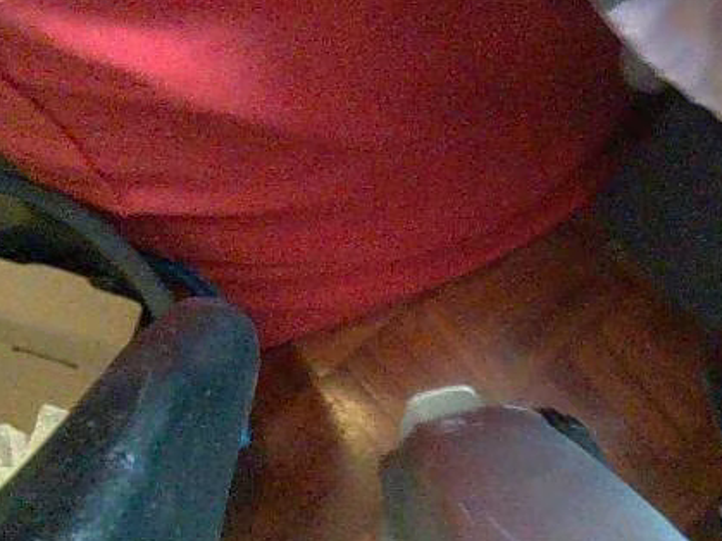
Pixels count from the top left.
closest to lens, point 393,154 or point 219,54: point 219,54
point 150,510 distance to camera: 6.5 cm
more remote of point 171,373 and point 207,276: point 207,276
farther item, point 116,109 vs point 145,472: point 116,109
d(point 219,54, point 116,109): 4.5 cm
